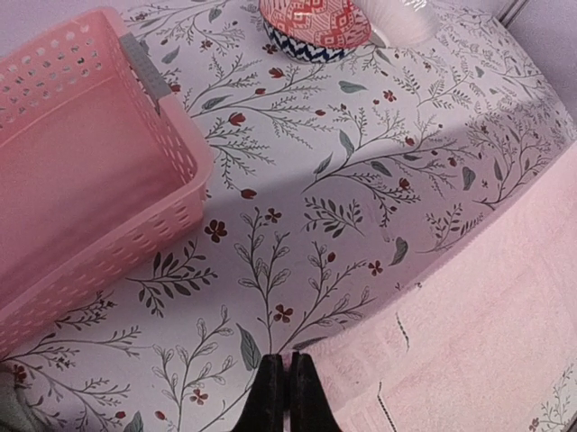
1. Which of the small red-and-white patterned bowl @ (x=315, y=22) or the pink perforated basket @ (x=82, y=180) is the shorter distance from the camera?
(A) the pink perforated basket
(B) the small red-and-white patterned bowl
A
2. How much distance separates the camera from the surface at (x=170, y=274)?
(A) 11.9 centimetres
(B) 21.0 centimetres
B
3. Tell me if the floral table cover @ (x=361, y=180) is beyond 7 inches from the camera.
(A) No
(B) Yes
B
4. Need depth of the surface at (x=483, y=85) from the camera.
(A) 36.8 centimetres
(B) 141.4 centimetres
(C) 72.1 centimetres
A
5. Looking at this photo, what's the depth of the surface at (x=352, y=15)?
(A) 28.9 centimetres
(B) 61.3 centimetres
A
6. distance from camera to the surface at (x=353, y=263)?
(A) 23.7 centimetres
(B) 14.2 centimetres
A
